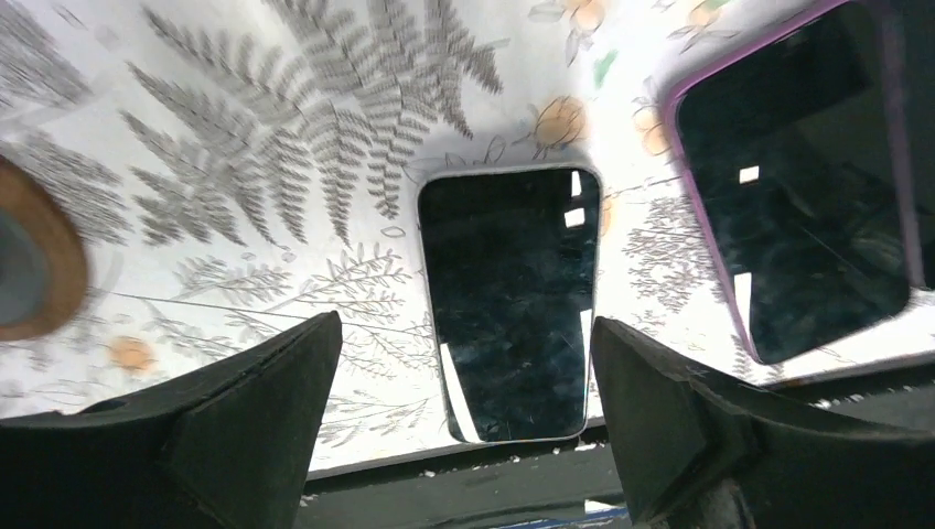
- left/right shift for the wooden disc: 16.6 cm left
